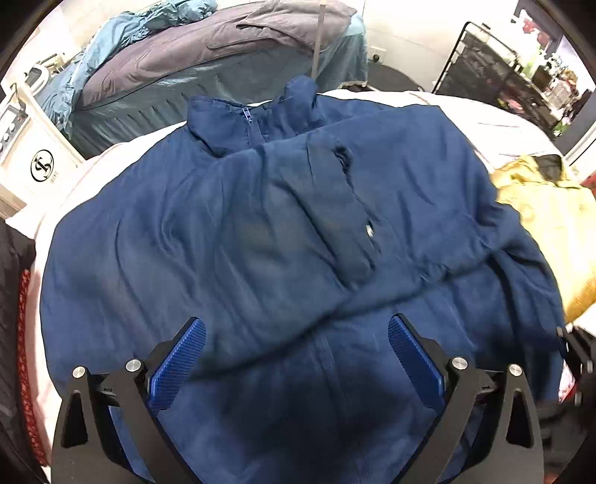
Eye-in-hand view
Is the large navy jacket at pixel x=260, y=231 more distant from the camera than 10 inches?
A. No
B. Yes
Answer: A
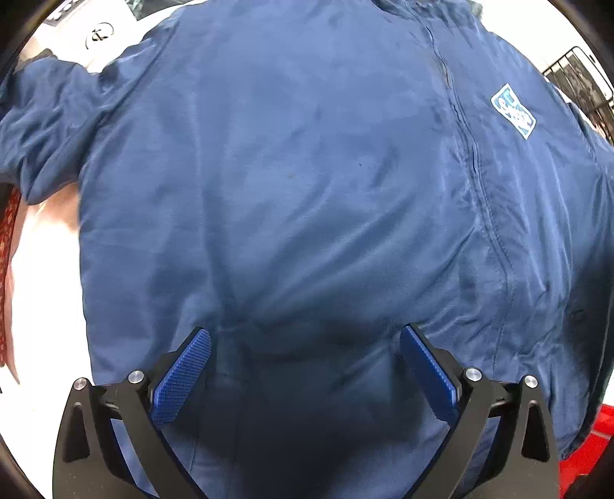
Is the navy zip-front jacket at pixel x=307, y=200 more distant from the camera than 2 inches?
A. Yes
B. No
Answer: A
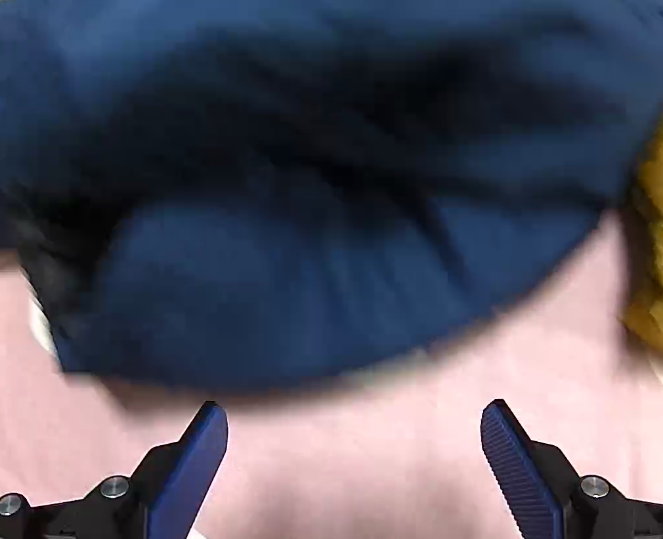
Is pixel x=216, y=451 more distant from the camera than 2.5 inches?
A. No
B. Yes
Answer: B
